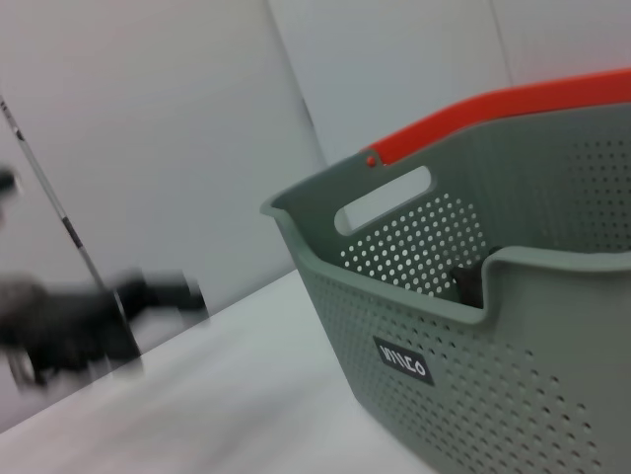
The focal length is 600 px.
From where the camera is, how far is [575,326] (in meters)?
0.23

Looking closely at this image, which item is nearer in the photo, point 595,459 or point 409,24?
point 595,459

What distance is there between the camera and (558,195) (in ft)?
1.74

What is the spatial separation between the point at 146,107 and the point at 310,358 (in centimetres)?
41.2

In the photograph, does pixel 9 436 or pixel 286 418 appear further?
pixel 9 436

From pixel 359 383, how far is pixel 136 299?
0.602ft

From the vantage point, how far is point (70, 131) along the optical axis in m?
0.77

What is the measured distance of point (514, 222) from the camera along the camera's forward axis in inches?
22.75

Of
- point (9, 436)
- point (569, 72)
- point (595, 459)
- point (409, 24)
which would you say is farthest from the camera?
point (9, 436)

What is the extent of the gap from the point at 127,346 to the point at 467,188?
1.119 ft

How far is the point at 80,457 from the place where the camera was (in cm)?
63.4

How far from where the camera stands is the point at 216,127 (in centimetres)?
84.9

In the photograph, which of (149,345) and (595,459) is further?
(149,345)

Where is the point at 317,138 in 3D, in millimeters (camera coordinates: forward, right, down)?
(912, -6, -153)

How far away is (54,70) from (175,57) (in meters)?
0.15

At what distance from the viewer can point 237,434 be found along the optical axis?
559mm

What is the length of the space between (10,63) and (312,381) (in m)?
0.53

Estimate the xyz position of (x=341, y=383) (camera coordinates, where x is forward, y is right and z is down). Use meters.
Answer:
(0.573, 0.019, 0.139)

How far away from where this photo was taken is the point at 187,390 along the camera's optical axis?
68.1 cm

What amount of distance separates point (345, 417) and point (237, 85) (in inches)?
20.37

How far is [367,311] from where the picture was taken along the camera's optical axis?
0.38m

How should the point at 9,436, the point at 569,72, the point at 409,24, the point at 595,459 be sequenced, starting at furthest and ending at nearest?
the point at 9,436, the point at 409,24, the point at 569,72, the point at 595,459

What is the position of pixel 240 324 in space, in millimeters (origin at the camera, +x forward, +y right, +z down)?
(799, -109, 114)
